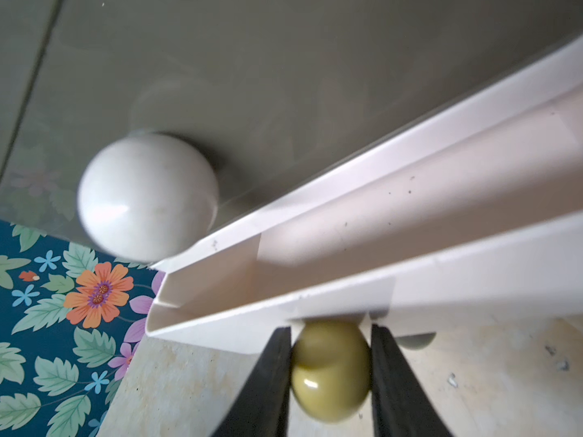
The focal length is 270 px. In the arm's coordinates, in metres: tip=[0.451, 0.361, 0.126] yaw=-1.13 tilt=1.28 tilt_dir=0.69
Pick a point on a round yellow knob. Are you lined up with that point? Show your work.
Round yellow knob: pixel (330, 389)
Where the gripper would land if lowered vertically: (325, 342)
Gap right in the image ~ 0.008 m
Gap up in the image ~ -0.014 m
Image right, in the arm's axes = (cos(yaw), sin(yaw)) = (cos(-1.13), sin(-1.13)) = (0.427, -0.904)
Image up, in the arm's axes = (-sin(yaw), cos(yaw)) = (0.904, 0.427)
Move = gap right * image right + gap up * image up = 0.008 * (0.427, -0.904) + (-0.014) * (0.904, 0.427) = (-0.009, -0.013) m
Target = tip + move = (0.451, 0.361) + (-0.009, -0.013) = (0.442, 0.348) m
Distance to move = sqrt((-0.009)**2 + (-0.013)**2) = 0.016 m
Lined up (within 0.02 m)? 0.016 < 0.02, so yes
